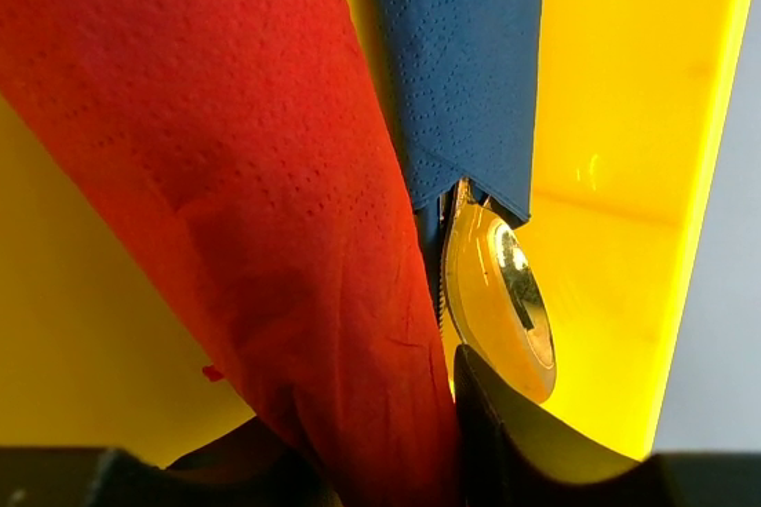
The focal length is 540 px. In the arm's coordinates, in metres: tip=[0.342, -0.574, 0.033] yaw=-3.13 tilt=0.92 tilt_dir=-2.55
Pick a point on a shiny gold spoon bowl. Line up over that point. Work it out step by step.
Shiny gold spoon bowl: pixel (490, 288)
Where the gripper would land: (375, 342)
Offset right in the picture ≈ 0.025 m
Offset up in the picture ≈ 0.015 m
Picture right, in the arm's axes = (cos(yaw), sin(yaw)) = (cos(-3.13), sin(-3.13)) = (-1.000, -0.012)
Picture up, in the arm's axes = (-sin(yaw), cos(yaw)) = (0.012, -1.000)
Move = offset right * picture right + offset up * picture up = 0.025 * (-1.000, -0.012) + 0.015 * (0.012, -1.000) = (-0.025, -0.015) m
Target = tip + move = (0.342, -0.574) + (-0.025, -0.015) = (0.317, -0.589) m
Length of the move = sqrt((-0.025)^2 + (-0.015)^2) = 0.029 m
Lined up already (within 0.02 m)? 0.029 >= 0.02, so no
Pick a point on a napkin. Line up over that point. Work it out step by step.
Napkin: pixel (196, 86)
Where the gripper would land: (375, 342)
Offset right in the picture ≈ -0.060 m
Offset up in the picture ≈ 0.074 m
Picture right, in the arm's axes = (cos(yaw), sin(yaw)) = (cos(-3.13), sin(-3.13)) = (-1.000, -0.012)
Picture up, in the arm's axes = (-sin(yaw), cos(yaw)) = (0.012, -1.000)
Move = offset right * picture right + offset up * picture up = -0.060 * (-1.000, -0.012) + 0.074 * (0.012, -1.000) = (0.061, -0.073) m
Target = tip + move = (0.342, -0.574) + (0.061, -0.073) = (0.403, -0.647) m
Length of the move = sqrt(0.061^2 + (-0.073)^2) = 0.095 m
Lined up already (within 0.02 m)? 0.095 >= 0.02, so no
